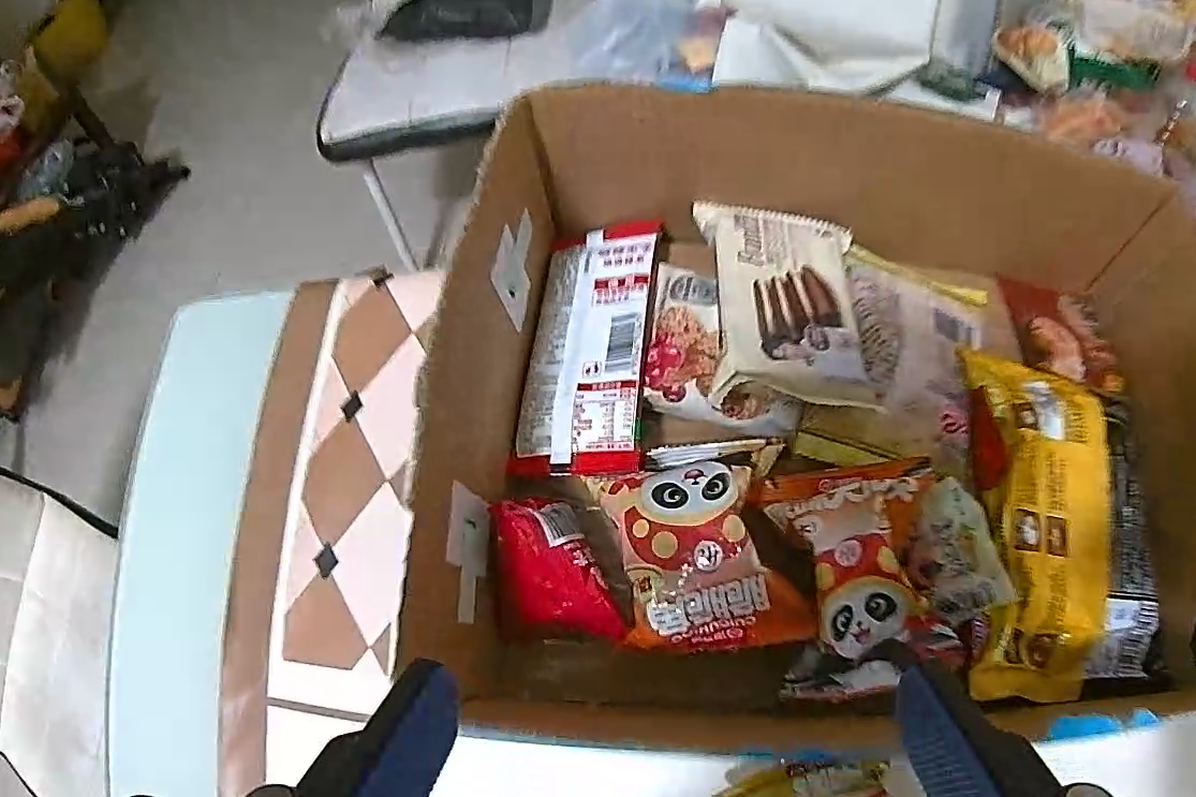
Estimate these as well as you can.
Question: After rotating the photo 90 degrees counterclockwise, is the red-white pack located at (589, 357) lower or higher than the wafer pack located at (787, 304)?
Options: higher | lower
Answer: lower

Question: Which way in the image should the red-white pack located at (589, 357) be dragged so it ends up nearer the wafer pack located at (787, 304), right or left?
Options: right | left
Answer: right

